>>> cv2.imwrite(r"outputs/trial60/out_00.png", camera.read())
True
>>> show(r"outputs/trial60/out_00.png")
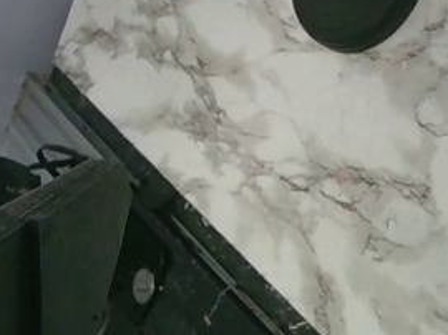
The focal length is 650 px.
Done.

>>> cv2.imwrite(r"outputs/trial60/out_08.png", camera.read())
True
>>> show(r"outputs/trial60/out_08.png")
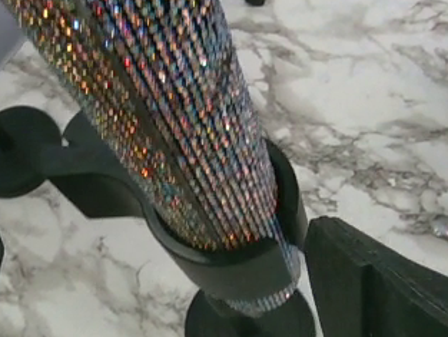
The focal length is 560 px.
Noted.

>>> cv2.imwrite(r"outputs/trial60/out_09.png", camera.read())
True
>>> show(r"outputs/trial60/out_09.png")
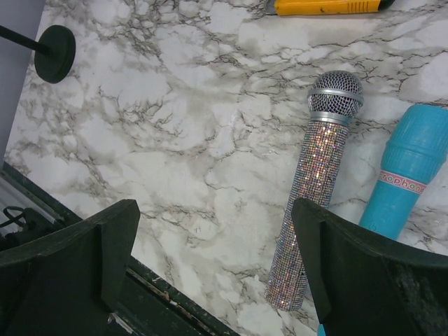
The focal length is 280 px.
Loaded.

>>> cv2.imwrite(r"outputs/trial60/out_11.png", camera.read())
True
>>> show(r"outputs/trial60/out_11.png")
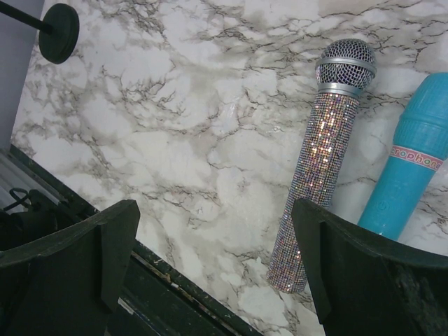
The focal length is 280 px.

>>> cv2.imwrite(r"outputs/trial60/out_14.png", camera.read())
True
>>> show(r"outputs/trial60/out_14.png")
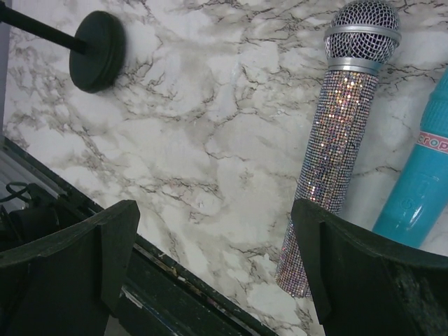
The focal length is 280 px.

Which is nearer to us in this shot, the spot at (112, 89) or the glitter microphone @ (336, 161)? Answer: The glitter microphone @ (336, 161).
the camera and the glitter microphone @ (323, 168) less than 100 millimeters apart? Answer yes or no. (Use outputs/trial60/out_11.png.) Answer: No.
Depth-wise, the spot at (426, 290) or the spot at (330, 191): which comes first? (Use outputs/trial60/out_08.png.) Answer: The spot at (426, 290).
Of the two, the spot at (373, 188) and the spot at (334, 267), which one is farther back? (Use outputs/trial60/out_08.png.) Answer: The spot at (373, 188).
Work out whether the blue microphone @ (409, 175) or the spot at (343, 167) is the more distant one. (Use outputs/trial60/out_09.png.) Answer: The spot at (343, 167).
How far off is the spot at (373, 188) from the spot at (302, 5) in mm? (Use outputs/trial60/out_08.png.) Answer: Roughly 231 millimeters.
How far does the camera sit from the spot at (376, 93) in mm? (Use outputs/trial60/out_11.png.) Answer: Roughly 256 millimeters.
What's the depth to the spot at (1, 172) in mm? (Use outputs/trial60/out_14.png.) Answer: Roughly 596 millimeters.
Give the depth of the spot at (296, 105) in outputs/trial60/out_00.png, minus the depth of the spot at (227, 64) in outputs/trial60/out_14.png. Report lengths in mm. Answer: 166 millimeters.
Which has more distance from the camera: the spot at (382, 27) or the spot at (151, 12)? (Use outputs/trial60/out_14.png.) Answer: The spot at (151, 12).
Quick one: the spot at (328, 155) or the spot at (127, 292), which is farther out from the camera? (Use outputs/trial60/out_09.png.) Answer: The spot at (127, 292).
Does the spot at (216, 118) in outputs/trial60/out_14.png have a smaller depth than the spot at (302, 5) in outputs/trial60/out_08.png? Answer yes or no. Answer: Yes.
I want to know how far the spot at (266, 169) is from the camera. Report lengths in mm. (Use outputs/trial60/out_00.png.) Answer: Roughly 474 millimeters.
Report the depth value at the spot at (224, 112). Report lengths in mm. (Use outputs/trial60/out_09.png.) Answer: Roughly 349 millimeters.
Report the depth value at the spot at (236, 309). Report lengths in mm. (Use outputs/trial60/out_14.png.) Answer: Roughly 312 millimeters.
